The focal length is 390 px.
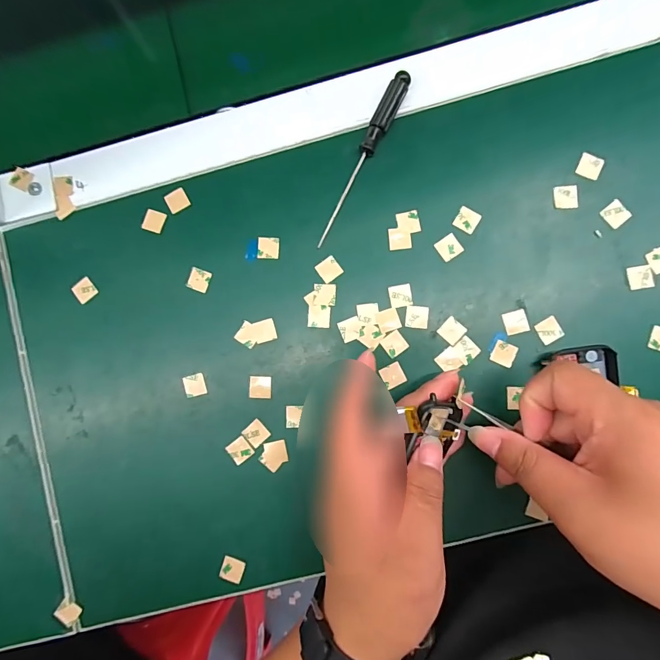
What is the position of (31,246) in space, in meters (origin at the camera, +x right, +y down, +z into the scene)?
(-0.225, -0.063, 0.296)

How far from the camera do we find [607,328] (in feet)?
0.874

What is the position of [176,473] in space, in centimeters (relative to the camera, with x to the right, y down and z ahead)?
(-11.1, 10.4, 28.4)

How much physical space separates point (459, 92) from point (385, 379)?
20.8 centimetres

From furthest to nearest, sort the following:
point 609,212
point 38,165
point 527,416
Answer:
point 38,165, point 609,212, point 527,416

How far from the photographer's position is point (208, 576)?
0.897 ft

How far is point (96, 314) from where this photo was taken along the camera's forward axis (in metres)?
0.292

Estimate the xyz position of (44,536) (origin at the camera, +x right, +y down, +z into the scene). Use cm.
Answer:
(-20.4, 14.7, 28.1)

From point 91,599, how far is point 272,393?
19.6 cm

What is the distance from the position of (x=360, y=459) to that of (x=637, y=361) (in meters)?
0.203

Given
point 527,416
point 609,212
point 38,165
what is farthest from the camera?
point 38,165

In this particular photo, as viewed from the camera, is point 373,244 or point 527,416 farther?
point 373,244

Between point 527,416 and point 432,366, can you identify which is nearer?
point 527,416

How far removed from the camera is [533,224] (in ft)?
0.895

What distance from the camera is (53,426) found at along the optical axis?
288 mm

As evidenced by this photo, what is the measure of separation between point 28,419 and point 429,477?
0.287 metres

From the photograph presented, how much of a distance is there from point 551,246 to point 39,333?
14.79 inches

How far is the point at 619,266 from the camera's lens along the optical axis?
0.268 m

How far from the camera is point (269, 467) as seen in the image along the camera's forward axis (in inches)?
10.89

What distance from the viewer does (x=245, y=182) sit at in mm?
289

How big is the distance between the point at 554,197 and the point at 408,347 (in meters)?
0.146

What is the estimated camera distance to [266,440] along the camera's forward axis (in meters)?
0.278
